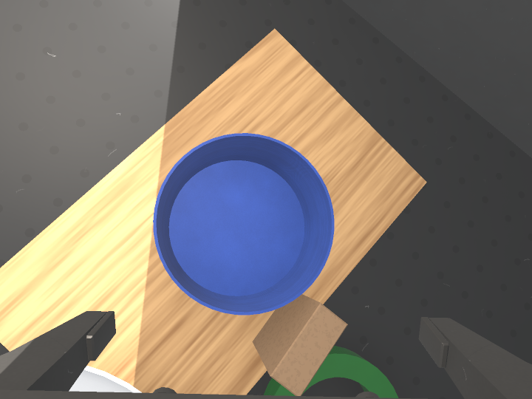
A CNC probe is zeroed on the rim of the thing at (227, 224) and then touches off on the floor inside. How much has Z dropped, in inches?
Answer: 2.4
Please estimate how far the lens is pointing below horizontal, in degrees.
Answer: 77
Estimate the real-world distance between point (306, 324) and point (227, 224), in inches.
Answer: 4.3
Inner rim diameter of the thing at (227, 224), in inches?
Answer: 4.6
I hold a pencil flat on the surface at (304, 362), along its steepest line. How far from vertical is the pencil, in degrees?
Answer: 90
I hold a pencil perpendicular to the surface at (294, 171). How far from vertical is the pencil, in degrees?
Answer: 88
